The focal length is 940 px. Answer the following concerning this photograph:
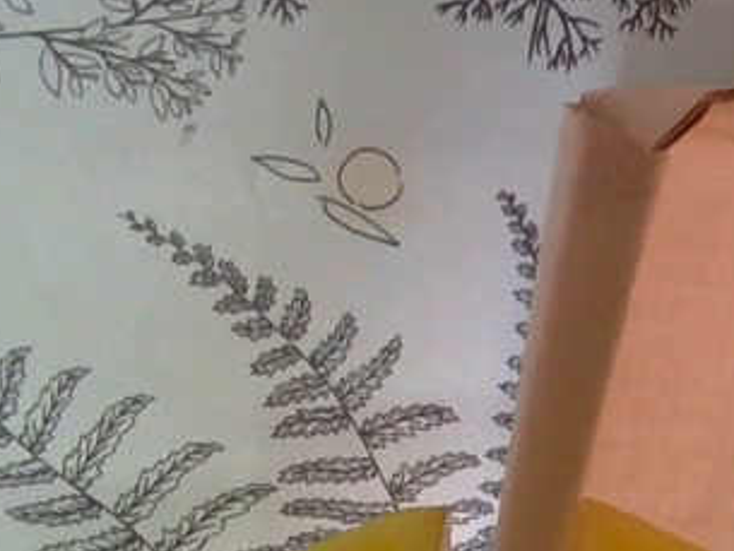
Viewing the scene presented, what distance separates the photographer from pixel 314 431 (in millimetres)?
115

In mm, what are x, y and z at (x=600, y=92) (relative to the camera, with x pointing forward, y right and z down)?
(106, 27, -21)

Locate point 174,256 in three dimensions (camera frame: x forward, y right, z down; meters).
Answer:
(0.112, -0.022, -0.002)

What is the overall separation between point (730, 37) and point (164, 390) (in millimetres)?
79

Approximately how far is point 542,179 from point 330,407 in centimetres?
3.7

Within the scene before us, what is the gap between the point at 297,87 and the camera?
10.8 cm

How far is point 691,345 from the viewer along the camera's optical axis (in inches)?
4.29

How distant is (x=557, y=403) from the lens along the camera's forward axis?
0.07 m

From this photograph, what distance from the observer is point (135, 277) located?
113mm

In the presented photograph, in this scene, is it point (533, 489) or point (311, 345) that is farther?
point (311, 345)

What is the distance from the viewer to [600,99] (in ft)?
0.34

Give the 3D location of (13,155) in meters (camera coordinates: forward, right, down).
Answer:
(0.111, -0.040, -0.014)

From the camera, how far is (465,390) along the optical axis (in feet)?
0.37

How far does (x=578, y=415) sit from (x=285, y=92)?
2.13 inches

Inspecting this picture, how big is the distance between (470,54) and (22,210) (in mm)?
55

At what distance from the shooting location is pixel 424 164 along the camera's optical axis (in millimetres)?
109

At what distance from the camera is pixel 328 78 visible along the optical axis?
0.11 meters

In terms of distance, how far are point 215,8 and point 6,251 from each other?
37mm

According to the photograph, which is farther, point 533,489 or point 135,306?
point 135,306

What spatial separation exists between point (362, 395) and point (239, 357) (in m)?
0.01
